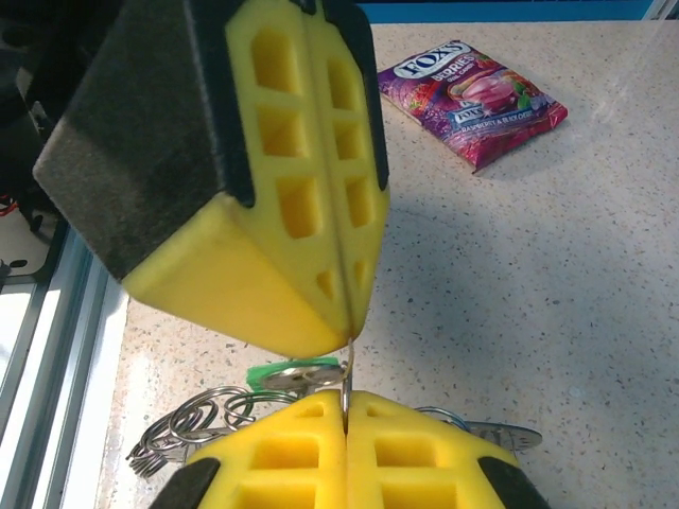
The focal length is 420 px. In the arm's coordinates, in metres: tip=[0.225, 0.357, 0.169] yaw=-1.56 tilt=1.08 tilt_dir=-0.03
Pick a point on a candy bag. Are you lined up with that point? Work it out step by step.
Candy bag: pixel (480, 106)
Spot straight below the gripper: (323, 495)
Offset right in the image: about 0.131 m
Offset up in the image: about 0.301 m
Image right, in the arm's axes = (cos(yaw), sin(yaw)) = (cos(-1.56), sin(-1.56)) = (0.011, -1.000)
Image up, in the arm's axes = (-sin(yaw), cos(yaw)) = (1.000, 0.011)
Move = offset right * image right + offset up * image up = 0.131 * (0.011, -1.000) + 0.301 * (1.000, 0.011) = (0.302, -0.128) m
Goal = tip + move = (0.225, 0.357) + (0.302, -0.128) = (0.527, 0.229) m
Distance to move = sqrt(0.302^2 + (-0.128)^2) = 0.328 m
Lined up (within 0.02 m)? 0.328 >= 0.02, so no
